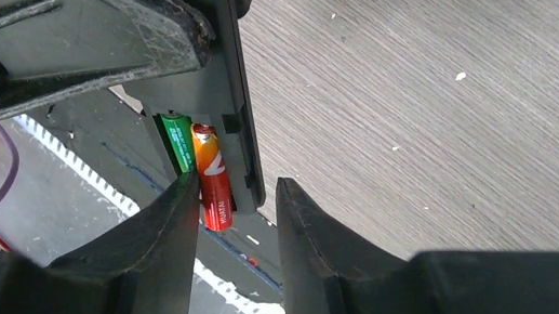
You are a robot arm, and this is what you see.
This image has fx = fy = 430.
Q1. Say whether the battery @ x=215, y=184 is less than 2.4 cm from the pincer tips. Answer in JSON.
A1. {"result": true}

